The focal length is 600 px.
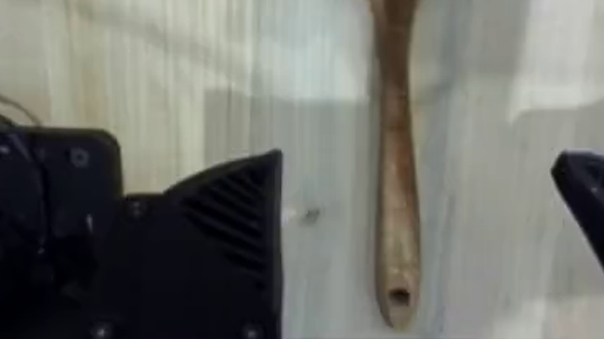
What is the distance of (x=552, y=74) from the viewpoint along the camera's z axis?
0.25 meters

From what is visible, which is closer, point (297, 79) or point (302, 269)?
point (297, 79)

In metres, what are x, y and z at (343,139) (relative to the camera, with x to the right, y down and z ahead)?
(0.018, -0.013, 0.260)

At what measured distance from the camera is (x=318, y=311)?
0.28 metres

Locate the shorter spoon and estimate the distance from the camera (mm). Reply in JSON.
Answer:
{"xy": [395, 79], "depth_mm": 249}

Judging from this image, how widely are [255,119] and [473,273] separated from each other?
0.394ft

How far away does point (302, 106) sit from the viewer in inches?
10.12

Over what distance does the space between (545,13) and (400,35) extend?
59 millimetres

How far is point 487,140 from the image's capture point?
0.26 m

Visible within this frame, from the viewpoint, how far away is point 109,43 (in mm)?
252

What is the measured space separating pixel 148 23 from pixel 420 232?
0.492 ft

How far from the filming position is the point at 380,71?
0.823ft

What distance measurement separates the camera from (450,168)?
26.3 cm

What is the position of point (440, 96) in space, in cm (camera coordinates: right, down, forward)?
(5.8, -3.1, 25.4)

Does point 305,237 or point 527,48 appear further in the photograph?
point 305,237

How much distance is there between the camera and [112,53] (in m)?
0.25

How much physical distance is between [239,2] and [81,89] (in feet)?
0.26
